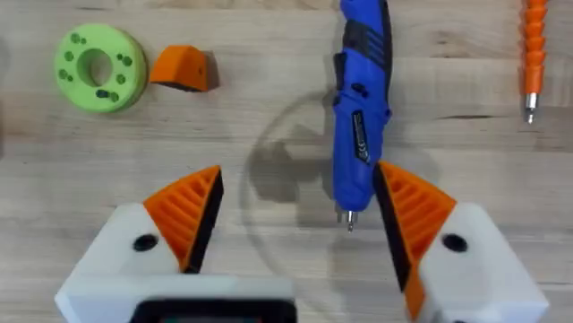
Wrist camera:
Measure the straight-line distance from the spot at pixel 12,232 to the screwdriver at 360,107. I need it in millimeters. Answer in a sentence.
The estimated distance from the screwdriver at 360,107 to the spot at pixel 12,232 is 415 millimetres.

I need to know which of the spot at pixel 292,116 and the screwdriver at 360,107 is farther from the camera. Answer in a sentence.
Between the spot at pixel 292,116 and the screwdriver at 360,107, the more distant from the lens is the spot at pixel 292,116.

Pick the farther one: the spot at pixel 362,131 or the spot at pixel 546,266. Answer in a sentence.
Between the spot at pixel 546,266 and the spot at pixel 362,131, the one that lies farther from the camera is the spot at pixel 546,266.

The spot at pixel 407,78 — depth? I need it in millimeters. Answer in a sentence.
From where the picture was taken, the spot at pixel 407,78 is about 335 millimetres away.

